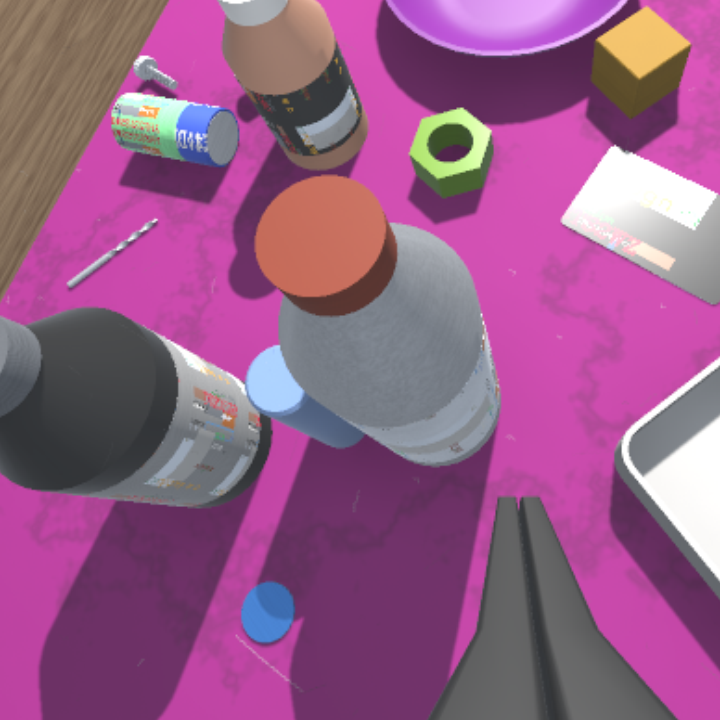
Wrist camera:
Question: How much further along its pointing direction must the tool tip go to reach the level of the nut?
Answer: 25.9 centimetres in the pointing direction.

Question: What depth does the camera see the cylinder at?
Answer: It's roughly 23.1 centimetres from the lens.

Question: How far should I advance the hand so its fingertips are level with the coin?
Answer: The coin is 7.5 centimetres ahead.

